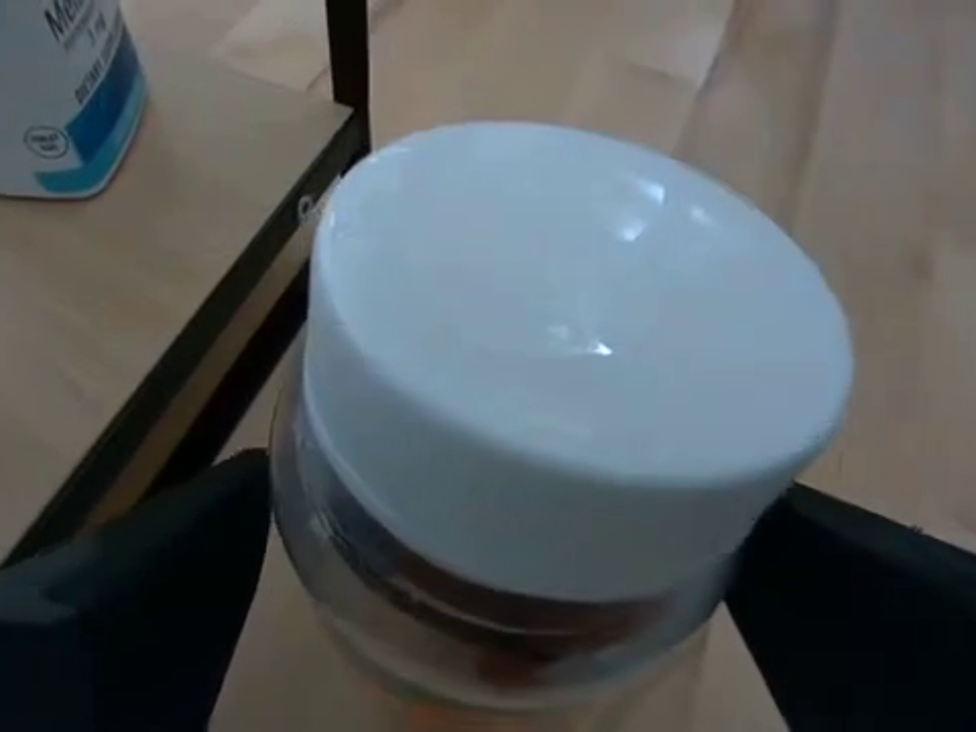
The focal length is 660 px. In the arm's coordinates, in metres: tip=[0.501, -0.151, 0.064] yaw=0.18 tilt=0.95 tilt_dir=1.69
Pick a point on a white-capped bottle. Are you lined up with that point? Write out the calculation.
White-capped bottle: at (562, 385)
Going straight down, the gripper lands at: (494, 486)
Error right in the image ≈ -0.003 m
Error up in the image ≈ -0.014 m (measured in the arm's xy plane; from this camera angle, the point appears above the landing spot)
Image right, in the arm's axes = (cos(yaw), sin(yaw)) = (cos(0.18), sin(0.18)) = (0.984, 0.179)
Image up, in the arm's axes = (-sin(yaw), cos(yaw)) = (-0.179, 0.984)
Move = error right · image right + error up · image up = -0.003 · (0.984, 0.179) + (-0.014) · (-0.179, 0.984) = (0.000, -0.014) m
Target = tip + move = (0.501, -0.151) + (0.000, -0.014) = (0.501, -0.165) m
Distance to move = √(0.000² + (-0.014)²) = 0.014 m
Lined up (within 0.02 m)? 0.014 < 0.02, so yes
